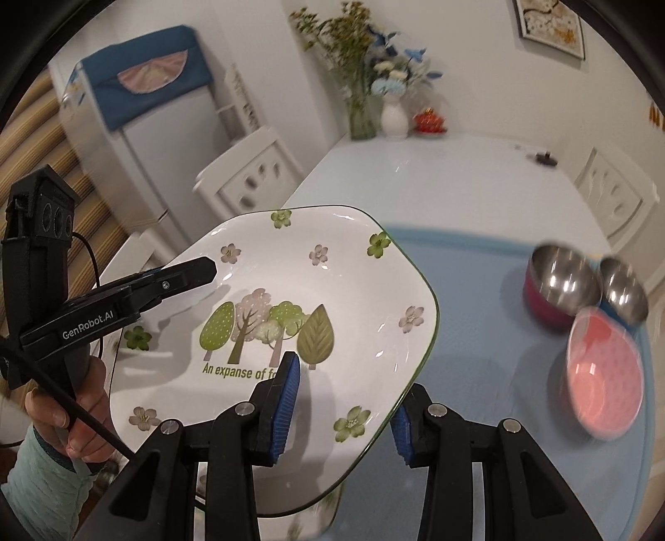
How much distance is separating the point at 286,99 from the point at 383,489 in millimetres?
938

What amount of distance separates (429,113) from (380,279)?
2.609ft

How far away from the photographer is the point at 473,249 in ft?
1.15

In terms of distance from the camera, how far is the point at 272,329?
154 millimetres

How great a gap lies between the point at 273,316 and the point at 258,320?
0.037 ft

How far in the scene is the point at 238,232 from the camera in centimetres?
17.6

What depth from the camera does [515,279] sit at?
301 millimetres

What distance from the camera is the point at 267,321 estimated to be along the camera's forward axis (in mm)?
157

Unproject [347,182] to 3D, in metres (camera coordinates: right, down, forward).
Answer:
(0.032, -0.269, 0.576)

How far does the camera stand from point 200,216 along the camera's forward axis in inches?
36.76

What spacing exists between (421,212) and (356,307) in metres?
0.38

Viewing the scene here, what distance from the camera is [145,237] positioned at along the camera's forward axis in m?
0.39

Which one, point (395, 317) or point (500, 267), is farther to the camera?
point (500, 267)

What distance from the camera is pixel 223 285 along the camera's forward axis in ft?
0.58

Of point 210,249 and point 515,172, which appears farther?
point 515,172

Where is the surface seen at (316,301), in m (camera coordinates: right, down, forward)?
(-0.011, 0.004, 0.154)

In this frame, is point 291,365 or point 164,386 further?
point 164,386
